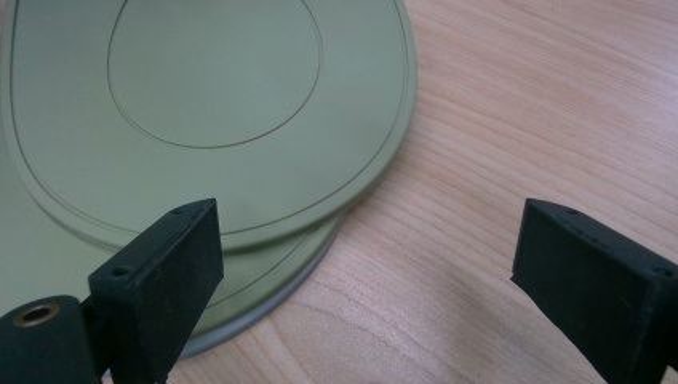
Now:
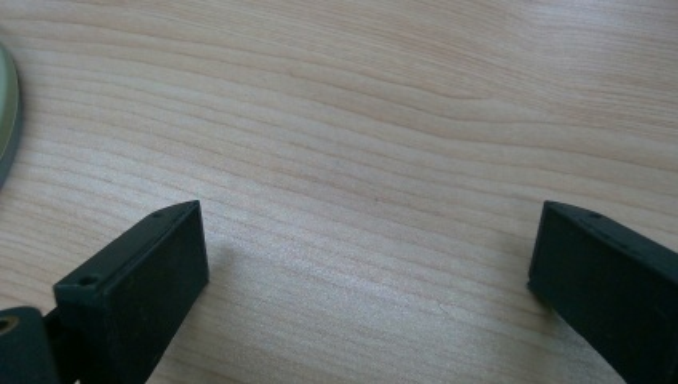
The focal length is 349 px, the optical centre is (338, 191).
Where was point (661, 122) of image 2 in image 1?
out of view
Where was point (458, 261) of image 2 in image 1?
out of view
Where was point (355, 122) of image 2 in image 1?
[662, 236]
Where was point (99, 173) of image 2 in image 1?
[430, 218]
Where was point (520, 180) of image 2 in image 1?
out of view
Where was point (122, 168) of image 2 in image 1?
[449, 220]
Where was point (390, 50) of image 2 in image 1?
out of view
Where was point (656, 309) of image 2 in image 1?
on the gripper
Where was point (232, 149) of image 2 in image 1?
hidden
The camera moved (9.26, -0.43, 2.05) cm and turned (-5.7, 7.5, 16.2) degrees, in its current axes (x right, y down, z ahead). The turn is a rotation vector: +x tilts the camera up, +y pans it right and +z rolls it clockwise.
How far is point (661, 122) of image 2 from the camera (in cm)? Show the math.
Same point in image 1: out of view, so can't triangulate
Depth ~ 11.9 cm
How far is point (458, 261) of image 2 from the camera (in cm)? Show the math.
Same point in image 1: out of view, so can't triangulate
Depth ~ 9.7 cm
